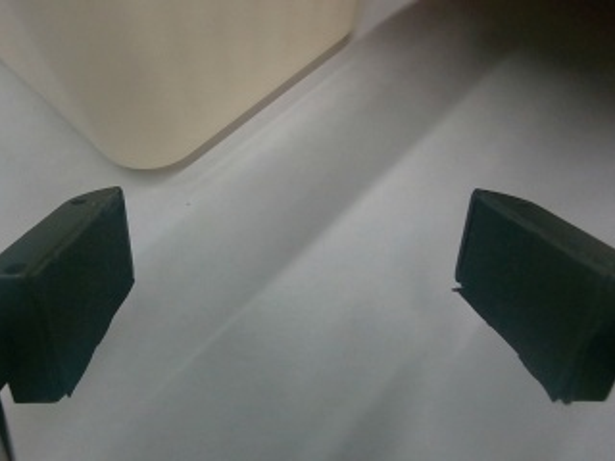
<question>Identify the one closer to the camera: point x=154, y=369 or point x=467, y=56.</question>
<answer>point x=154, y=369</answer>
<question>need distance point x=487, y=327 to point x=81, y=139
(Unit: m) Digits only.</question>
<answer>0.168</answer>
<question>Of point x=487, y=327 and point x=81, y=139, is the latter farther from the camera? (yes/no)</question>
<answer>yes</answer>
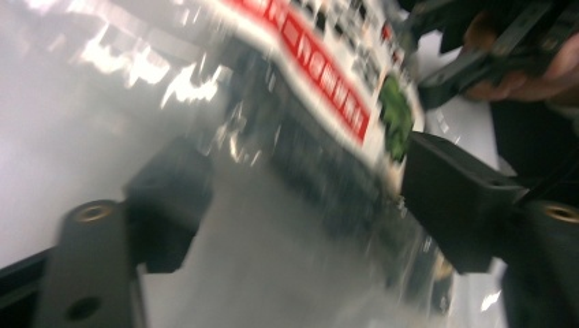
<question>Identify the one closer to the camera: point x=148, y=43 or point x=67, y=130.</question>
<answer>point x=67, y=130</answer>
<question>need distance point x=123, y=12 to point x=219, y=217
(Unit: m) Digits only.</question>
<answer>0.141</answer>
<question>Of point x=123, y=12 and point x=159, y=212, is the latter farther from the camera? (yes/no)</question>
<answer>no</answer>
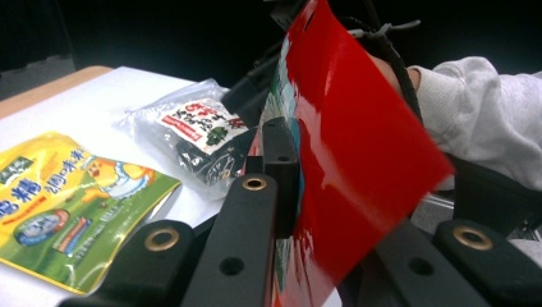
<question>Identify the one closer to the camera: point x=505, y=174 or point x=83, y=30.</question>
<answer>point x=505, y=174</answer>
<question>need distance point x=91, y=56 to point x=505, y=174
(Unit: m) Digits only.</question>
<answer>1.638</answer>
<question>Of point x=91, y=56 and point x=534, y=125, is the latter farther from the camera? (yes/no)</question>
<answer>no</answer>
